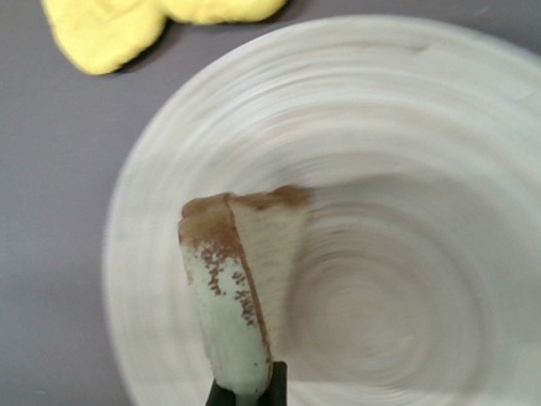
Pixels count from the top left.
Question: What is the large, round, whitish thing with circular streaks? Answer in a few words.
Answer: A plate or shallow bowl

Question: Is pixel <371, 335> or is pixel <272, 209> the farther one from the camera?
Answer: Pixel <371, 335>

Question: closer to camera: pixel <406, 51> or pixel <179, 264>?
Answer: Pixel <406, 51>

Question: Does pixel <358, 263> fall at a range of less than 10 cm from the camera? (yes/no)
Answer: No

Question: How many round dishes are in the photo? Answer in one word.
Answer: One

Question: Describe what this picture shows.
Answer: A gripper holds a pale wedge-shaped item with brown edges over a large whitish round dish on a grey surface, with something yellow partly visible at the top.

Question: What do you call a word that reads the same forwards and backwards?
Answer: A word that reads the same in both directions is called a palindrome.

Question: Does the spot near <243, 286> lie farther from the camera than the plate near <478, 286>? (yes/no)
Answer: No

